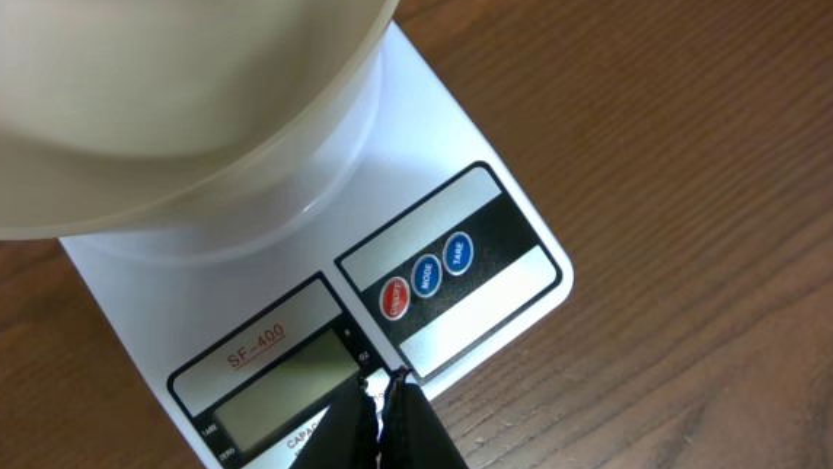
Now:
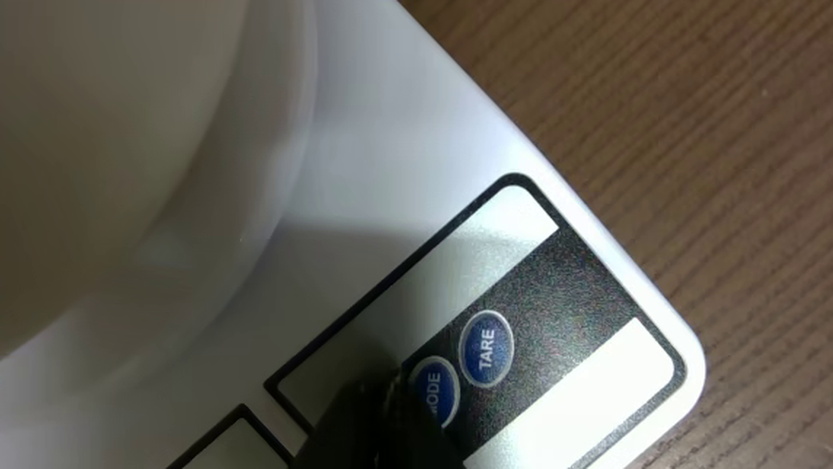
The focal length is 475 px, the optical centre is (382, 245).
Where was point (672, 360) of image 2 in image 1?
[555, 269]
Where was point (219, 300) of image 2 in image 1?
[314, 210]
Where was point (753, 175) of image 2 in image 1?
[611, 184]
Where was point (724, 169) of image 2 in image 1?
[596, 179]
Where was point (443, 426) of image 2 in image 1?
[431, 293]
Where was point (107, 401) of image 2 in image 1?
[240, 262]
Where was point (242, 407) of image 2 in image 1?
[320, 272]
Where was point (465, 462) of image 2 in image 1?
[440, 317]
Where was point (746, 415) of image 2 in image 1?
[597, 316]
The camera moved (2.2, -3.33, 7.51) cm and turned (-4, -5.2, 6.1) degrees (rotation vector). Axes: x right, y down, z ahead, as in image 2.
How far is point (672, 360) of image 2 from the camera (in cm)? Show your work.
Match in image 1: (555, 269)
Lens distortion: small
With the camera's turn undone = (555, 269) rotated by (4, 5.2, -6.1) degrees = (605, 215)
Disparity in y = 215 - 360 = -145 px
Pixels from centre = 215 - 245 = -30 px
Depth = (focal length × move down - pixels from centre × move ahead) / disparity = (475 × (-3.33) - (-30) × 7.51) / (-145) = (-1581.75 - (-225.3)) / (-145) = -1356.45 / (-145) = 9.4 cm
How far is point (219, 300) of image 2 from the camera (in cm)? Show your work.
Match in image 1: (314, 210)
Lens distortion: small
With the camera's turn undone = (314, 210) rotated by (4, 5.2, -6.1) degrees = (352, 182)
Disparity in x = 352 - 219 = 133 px
Pixels from centre = 352 - 382 = -30 px
Depth = (focal length × move right - pixels from centre × move ahead) / disparity = (475 × 2.2 - (-30) × 7.51) / 133 = (1045 - (-225.3)) / 133 = 1270.3 / 133 = 9.6 cm
